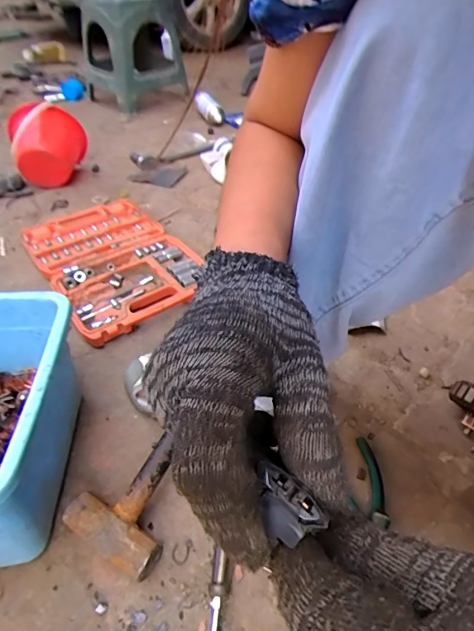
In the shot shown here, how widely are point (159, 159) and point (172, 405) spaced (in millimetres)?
1120

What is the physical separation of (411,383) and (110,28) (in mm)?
1415

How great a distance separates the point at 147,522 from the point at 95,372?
0.803 ft

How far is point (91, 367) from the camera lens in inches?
24.30

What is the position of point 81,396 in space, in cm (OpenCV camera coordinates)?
(-21.1, 11.1, 56.2)

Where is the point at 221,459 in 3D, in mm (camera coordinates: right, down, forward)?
(-6, 51, 146)

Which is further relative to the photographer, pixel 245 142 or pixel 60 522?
pixel 60 522

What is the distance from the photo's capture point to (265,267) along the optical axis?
21.9 centimetres

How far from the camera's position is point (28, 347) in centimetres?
52.7

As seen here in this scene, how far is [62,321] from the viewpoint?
449 mm

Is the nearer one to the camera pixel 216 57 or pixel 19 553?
pixel 19 553

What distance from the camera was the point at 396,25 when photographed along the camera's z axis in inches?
7.70

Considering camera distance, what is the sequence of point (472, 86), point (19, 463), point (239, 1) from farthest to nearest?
point (239, 1)
point (19, 463)
point (472, 86)

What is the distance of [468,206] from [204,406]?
0.648 feet

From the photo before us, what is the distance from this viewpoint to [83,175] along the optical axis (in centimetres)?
112.4

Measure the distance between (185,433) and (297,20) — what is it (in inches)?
9.30

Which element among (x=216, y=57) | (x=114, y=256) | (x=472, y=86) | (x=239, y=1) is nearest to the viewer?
(x=472, y=86)

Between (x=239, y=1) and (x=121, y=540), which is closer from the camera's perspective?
(x=121, y=540)

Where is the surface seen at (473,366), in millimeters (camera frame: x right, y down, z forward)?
(350, 76, 611)

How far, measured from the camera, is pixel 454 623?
11.2cm

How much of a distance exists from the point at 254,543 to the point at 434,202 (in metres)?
0.207

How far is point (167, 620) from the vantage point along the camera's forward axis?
383 mm

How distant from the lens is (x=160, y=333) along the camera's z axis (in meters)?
0.673
